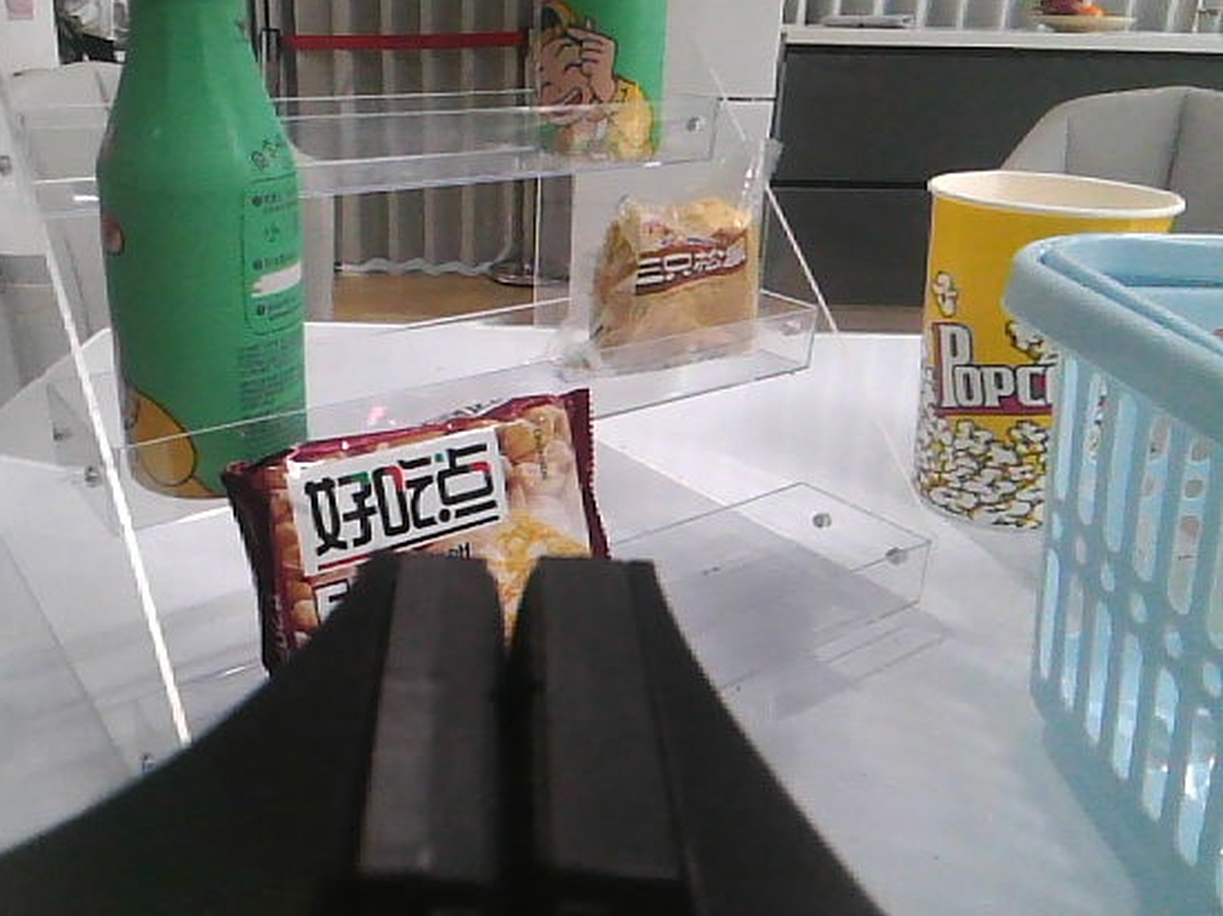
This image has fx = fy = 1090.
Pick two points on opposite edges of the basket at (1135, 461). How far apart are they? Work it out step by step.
Actual span ≈ 21.5 cm
Edges: (1114, 234), (1114, 843)
Span in the image = 843 - 234 = 609 px
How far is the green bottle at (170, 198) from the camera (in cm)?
34.9
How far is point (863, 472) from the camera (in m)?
0.669
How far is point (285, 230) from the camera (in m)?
0.369
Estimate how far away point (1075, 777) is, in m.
0.397
